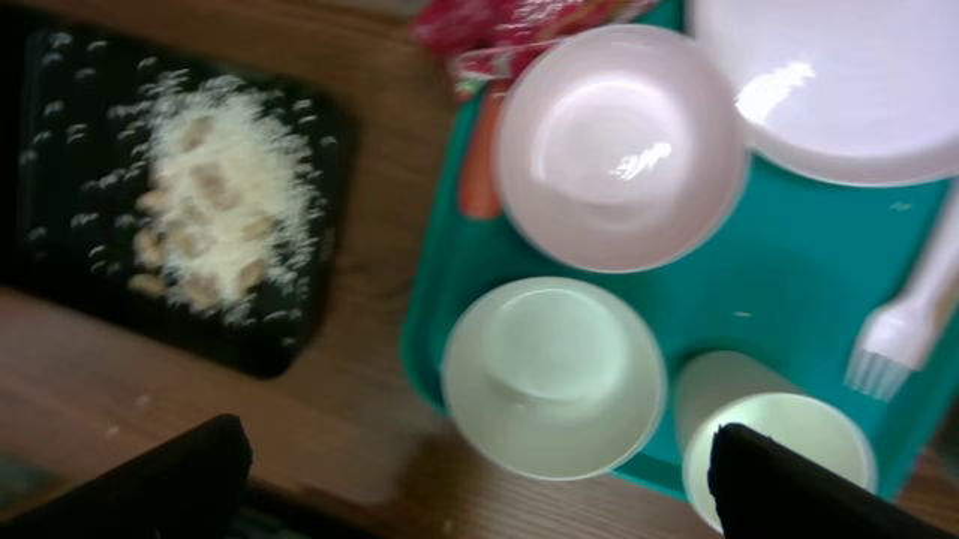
How far does the arm still need to advance before the fingertips are even with the tray at (x=54, y=268)? Round it. 26 cm.
which direction should the robot hand go, and how much, to face the pale pink bowl at (x=621, y=156) straight on
Round it. 8 cm right, 1 cm up.
Is the white fork at (x=901, y=331) inside 48 cm of the manipulator's finger tips? Answer yes or no. Yes.
What is the projected distance from the fingertips to the pale pink bowl at (x=621, y=156) along the approach direction? Round it. 21 cm.
Lateral offset direction of the tray at (x=54, y=268) relative to the TCP: left or right? Left.
